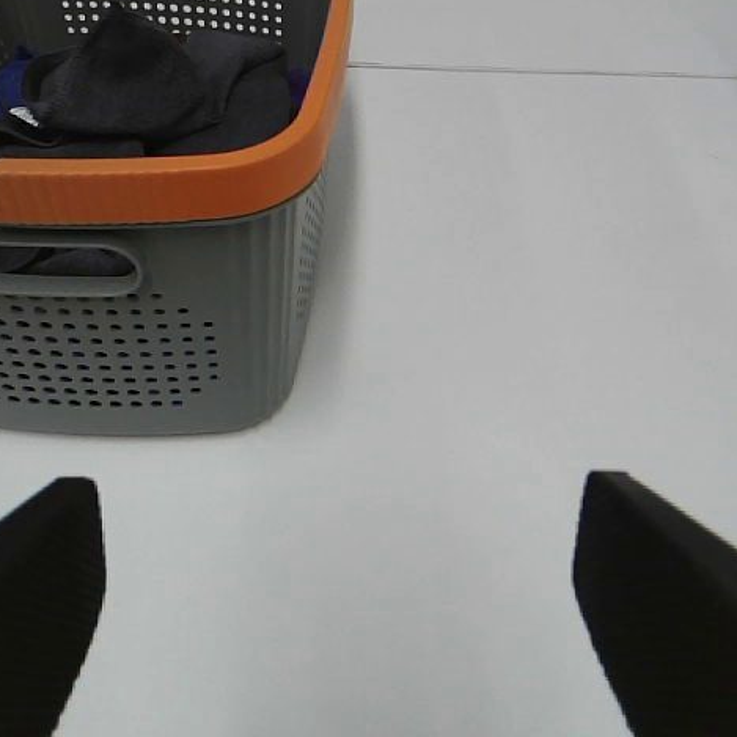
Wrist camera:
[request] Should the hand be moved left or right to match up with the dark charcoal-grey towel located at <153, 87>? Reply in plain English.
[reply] The lateral correction needed for the dark charcoal-grey towel located at <153, 87> is to the left.
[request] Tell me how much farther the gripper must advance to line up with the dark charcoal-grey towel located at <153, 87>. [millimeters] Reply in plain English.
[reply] The forward distance from the fingertips along the gripper's pointing direction to the dark charcoal-grey towel located at <153, 87> is 363 millimeters.
